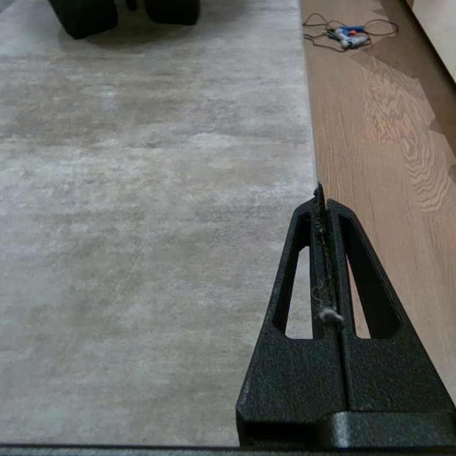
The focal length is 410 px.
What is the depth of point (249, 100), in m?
1.410
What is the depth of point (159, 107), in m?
1.381
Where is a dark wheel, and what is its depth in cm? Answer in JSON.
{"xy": [94, 21], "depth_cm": 171.4}
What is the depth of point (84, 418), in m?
0.734
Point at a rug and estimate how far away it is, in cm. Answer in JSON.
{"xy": [97, 159], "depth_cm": 119.7}
